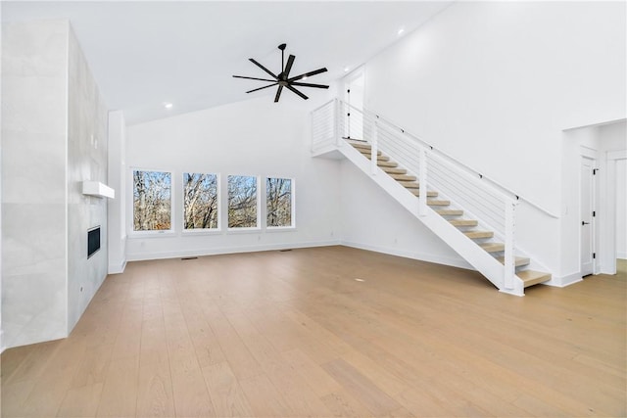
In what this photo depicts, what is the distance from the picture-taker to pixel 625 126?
485 cm

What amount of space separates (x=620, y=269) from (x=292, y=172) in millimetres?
7253

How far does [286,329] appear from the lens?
2797 mm

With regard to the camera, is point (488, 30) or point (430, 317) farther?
point (488, 30)

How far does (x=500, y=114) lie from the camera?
4918 mm

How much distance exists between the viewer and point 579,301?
3.60 meters

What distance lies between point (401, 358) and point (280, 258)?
4568 mm

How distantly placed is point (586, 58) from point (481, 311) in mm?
3708

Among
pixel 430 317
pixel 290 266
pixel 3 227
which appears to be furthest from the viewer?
pixel 290 266

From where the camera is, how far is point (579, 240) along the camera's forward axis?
15.3ft

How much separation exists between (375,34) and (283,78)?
2930 mm

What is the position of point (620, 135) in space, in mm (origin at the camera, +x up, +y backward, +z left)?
(1223, -4875, -5111)

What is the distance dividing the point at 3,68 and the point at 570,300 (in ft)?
20.8

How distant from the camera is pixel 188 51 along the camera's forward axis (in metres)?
3.68

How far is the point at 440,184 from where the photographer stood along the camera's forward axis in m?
5.85

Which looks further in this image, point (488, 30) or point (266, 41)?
point (488, 30)

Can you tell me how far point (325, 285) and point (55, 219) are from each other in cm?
324

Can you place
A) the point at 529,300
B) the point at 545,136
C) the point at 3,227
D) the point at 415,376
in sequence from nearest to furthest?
the point at 415,376, the point at 3,227, the point at 529,300, the point at 545,136

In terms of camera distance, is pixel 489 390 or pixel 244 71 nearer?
pixel 489 390

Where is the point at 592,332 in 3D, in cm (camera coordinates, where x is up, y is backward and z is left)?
(-114, -271, -258)

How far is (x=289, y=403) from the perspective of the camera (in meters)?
1.72

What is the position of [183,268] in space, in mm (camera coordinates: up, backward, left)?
(-1140, -5590, 2477)

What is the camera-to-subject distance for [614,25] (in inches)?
146
